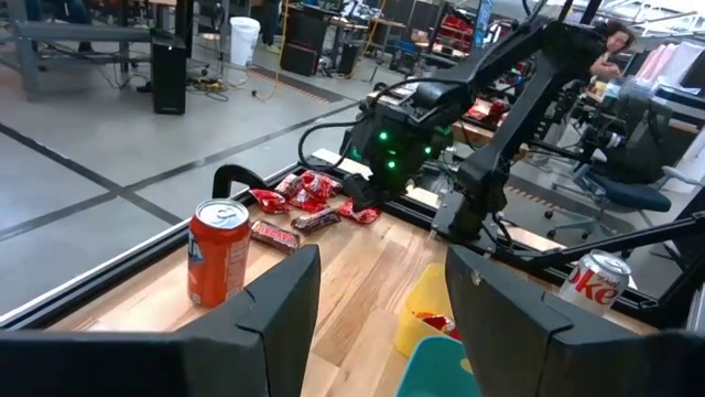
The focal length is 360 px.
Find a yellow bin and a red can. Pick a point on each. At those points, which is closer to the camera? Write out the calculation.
Yellow bin: at (426, 301), depth ≈ 48.7 cm
Red can: at (218, 226), depth ≈ 37.0 cm
Comparison: 37.0 < 48.7
Closer to the camera: red can
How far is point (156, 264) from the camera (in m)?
0.464
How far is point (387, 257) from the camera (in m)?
0.607
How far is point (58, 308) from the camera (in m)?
0.367
